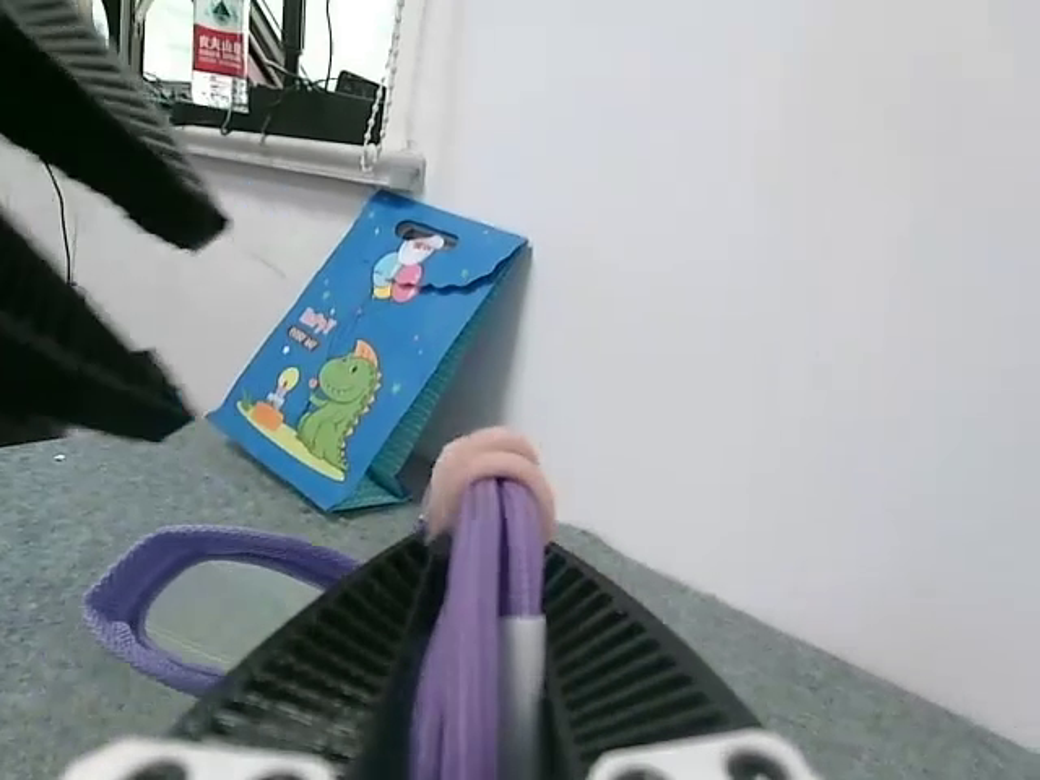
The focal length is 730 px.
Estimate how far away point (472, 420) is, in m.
0.659
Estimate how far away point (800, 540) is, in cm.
49.7
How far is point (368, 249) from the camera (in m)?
0.664
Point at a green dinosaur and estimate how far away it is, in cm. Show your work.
Position in the image: (348, 381)
Edges: (318, 458), (363, 341)
Size in the image = sqrt((363 - 318)^2 + (458 - 341)^2) = 125 px
Physical size: about 10.4 cm
Distance from the camera = focal length * physical size / size in the image = 730 * 10.4 / 125 = 60.7 cm
